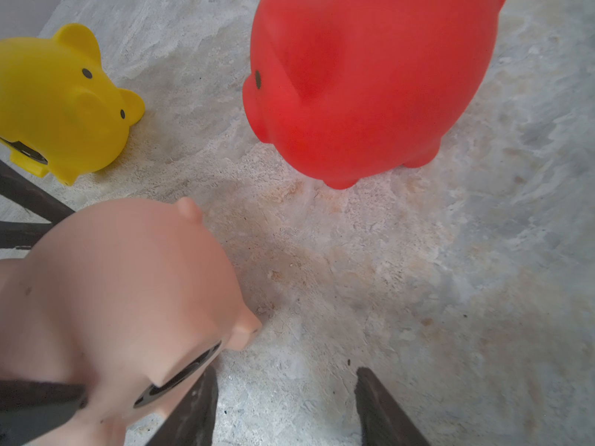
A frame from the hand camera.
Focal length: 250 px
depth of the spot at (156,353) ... 9.4 cm.
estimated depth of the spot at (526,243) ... 14.5 cm.
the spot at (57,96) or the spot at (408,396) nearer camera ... The spot at (408,396).
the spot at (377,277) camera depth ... 15.8 cm.
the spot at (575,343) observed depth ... 12.5 cm.
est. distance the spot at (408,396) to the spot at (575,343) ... 8.2 cm.
